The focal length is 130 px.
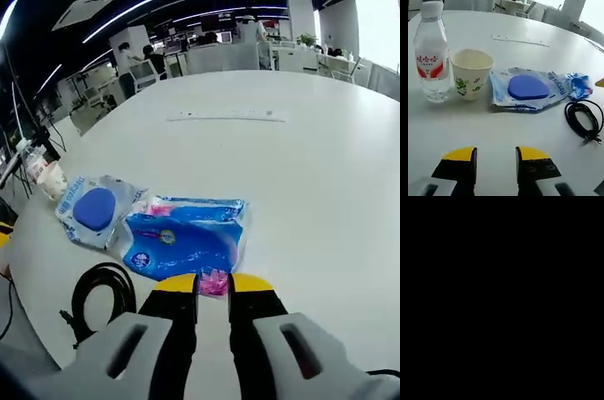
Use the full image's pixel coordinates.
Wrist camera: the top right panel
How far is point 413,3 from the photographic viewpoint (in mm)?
3034

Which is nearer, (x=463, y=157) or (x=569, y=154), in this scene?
(x=463, y=157)

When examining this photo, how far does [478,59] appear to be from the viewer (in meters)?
0.23

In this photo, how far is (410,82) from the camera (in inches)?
9.40

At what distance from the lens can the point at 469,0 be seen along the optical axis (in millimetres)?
871

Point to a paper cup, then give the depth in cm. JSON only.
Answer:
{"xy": [471, 72], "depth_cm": 19.6}

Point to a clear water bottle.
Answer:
(432, 50)

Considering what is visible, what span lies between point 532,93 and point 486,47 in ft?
0.79

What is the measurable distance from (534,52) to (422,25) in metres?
0.44

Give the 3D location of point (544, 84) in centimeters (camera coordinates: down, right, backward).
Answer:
(-3.4, 10.2, -33.3)

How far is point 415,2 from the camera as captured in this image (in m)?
3.03

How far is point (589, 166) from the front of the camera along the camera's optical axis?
204 millimetres

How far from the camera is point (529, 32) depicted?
0.70 m

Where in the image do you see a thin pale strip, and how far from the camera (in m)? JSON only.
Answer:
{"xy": [519, 41], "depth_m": 0.535}

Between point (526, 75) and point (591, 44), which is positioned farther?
point (591, 44)

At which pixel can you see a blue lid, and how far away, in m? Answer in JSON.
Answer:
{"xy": [527, 88], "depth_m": 0.303}

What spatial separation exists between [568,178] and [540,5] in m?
4.25

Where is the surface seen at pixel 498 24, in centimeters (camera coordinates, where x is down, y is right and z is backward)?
(-41.5, -3.9, -66.4)

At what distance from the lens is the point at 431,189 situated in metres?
0.05

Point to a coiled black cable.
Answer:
[583, 119]

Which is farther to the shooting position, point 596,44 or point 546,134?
point 596,44

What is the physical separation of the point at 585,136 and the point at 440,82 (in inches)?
12.22
